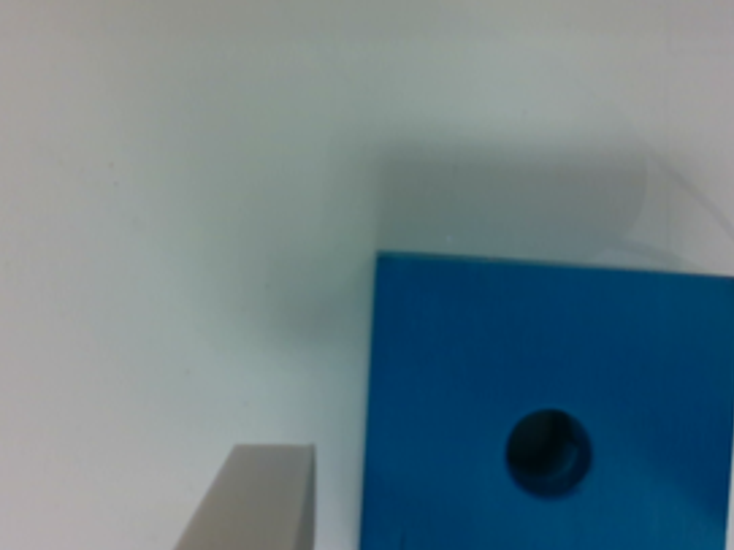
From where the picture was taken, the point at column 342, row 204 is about 21.9 centimetres away.
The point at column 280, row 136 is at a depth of 21.7 centimetres.
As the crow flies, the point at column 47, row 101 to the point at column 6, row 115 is 1.1 centimetres.
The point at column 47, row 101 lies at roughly 21.3 centimetres from the camera.
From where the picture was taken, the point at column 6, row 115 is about 21.1 centimetres away.
